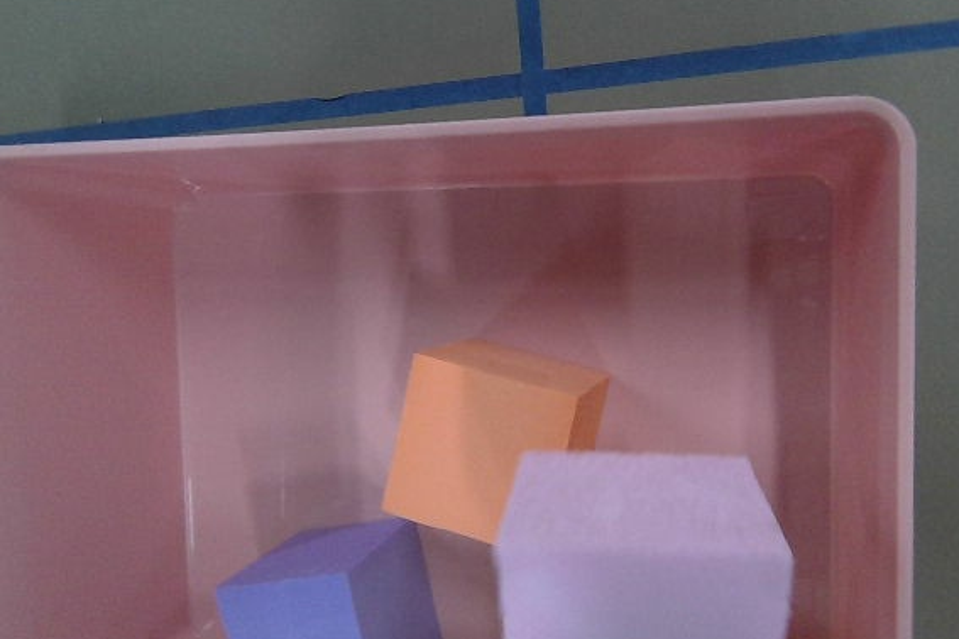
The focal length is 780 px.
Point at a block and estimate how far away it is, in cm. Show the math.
Position in the image: (645, 565)
Endpoints: (499, 578), (790, 578)
Size in the image = 790 - 499 = 291 px
Actual size ~ 5.9 cm
Distance = focal length * actual size / size in the image = 780 * 5.9 / 291 = 15.8 cm
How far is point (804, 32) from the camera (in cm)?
30.3
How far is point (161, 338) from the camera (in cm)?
37.4
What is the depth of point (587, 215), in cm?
32.6
